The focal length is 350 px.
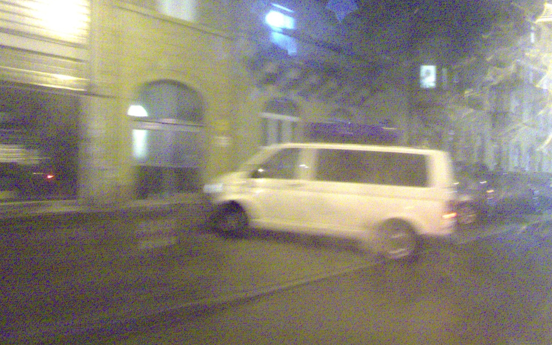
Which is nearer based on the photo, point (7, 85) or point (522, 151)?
point (7, 85)

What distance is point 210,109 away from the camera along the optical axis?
1154 centimetres

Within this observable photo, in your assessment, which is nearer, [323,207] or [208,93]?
[323,207]

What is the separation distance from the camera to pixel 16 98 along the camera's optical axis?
28.1ft

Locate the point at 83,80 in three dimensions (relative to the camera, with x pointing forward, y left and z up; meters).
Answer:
(9.43, 5.15, 2.37)

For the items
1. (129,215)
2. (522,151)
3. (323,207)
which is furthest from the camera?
(522,151)

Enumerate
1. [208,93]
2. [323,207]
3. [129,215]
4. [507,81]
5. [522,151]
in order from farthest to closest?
[522,151] → [507,81] → [208,93] → [129,215] → [323,207]

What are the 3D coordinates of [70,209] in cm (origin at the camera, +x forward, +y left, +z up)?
(786, 457, -79)

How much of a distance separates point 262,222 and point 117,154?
5299mm

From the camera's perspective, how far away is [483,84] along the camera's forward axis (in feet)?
83.4

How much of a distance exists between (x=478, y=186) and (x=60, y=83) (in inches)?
456

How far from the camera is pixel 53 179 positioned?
29.8 feet

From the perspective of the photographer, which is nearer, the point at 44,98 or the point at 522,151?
the point at 44,98

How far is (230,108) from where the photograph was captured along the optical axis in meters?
12.0

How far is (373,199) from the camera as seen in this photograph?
6.14 metres

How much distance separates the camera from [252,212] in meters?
6.99

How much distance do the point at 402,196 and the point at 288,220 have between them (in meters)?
2.05

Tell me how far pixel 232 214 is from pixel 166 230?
4.46ft

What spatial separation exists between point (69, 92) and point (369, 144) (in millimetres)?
6430

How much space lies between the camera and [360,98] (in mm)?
15239

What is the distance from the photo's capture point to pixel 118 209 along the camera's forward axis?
9.51m

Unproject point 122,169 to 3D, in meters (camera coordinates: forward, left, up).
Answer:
(9.82, 4.27, 0.07)

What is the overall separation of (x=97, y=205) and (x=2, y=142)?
2.56m
